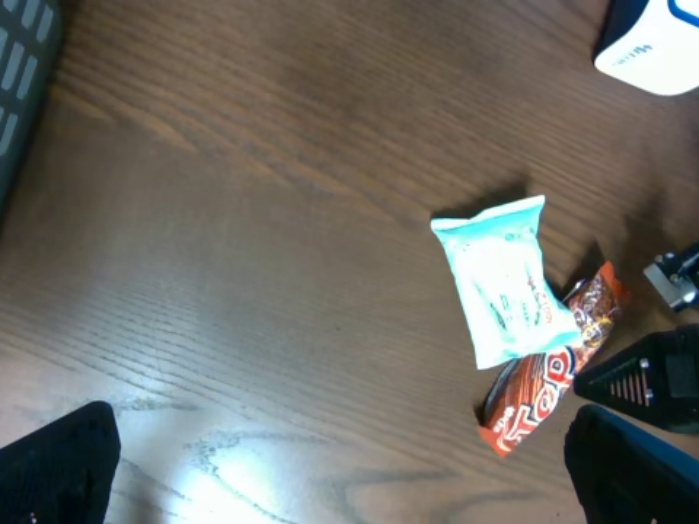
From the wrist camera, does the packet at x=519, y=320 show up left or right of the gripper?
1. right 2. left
1
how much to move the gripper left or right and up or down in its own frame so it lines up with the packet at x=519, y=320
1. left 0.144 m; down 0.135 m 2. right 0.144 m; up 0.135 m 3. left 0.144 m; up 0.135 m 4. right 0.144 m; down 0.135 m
4
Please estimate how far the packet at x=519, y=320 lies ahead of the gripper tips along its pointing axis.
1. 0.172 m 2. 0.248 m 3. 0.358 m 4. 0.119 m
2
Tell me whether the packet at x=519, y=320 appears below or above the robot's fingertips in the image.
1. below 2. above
2
